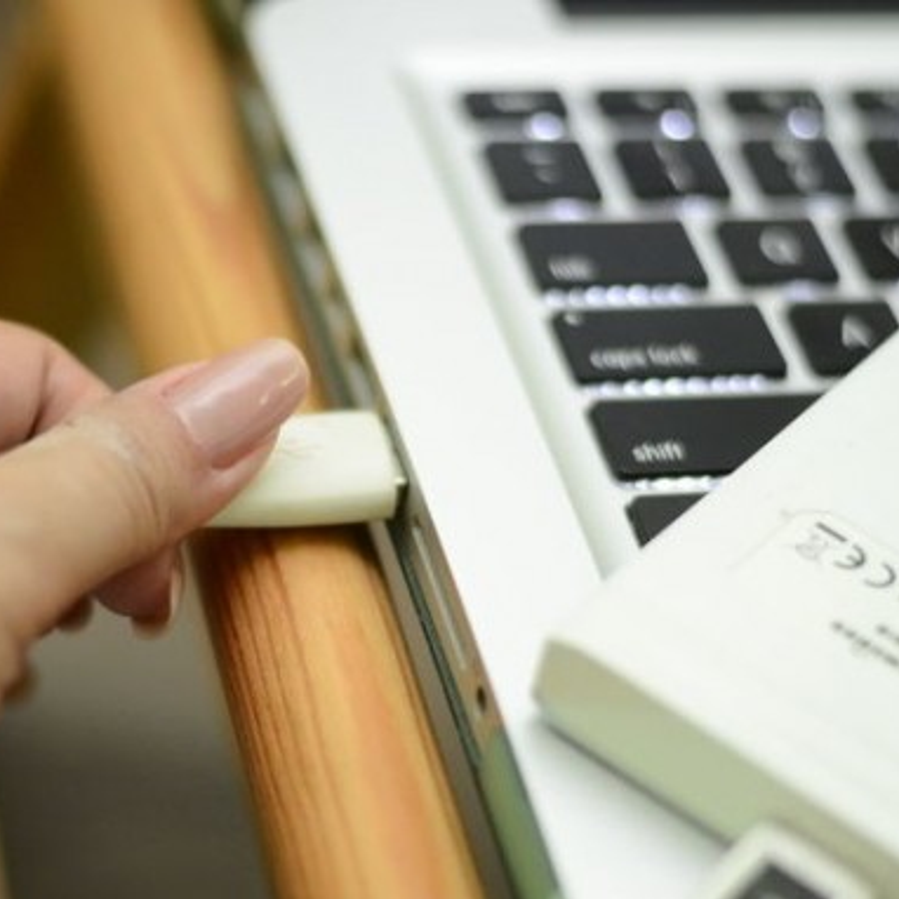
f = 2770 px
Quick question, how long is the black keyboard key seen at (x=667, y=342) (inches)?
1.1 inches

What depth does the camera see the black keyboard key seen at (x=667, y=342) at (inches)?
13.4 inches

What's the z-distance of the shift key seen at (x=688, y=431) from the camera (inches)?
12.9 inches

